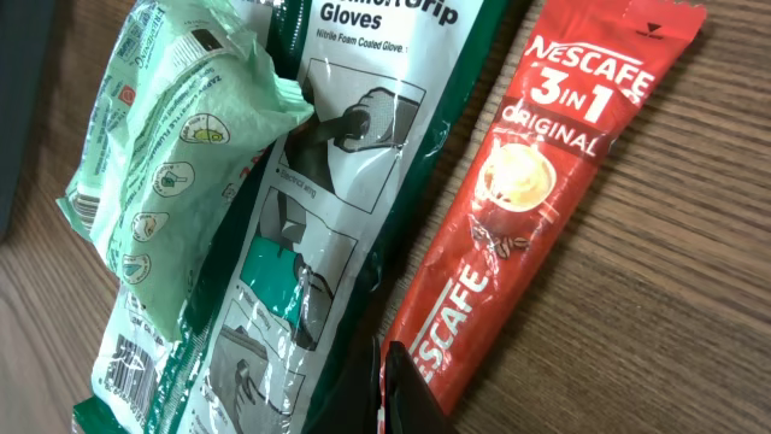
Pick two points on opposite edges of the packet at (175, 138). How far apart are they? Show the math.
True size ≈ 9.7 cm
Opposite edges: (104, 260), (242, 25)
Size in pixels = sqrt((242 - 104)^2 + (260 - 25)^2) = 273 px
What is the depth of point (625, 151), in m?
0.097
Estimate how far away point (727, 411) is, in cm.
8.6
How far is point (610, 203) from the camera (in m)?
0.098
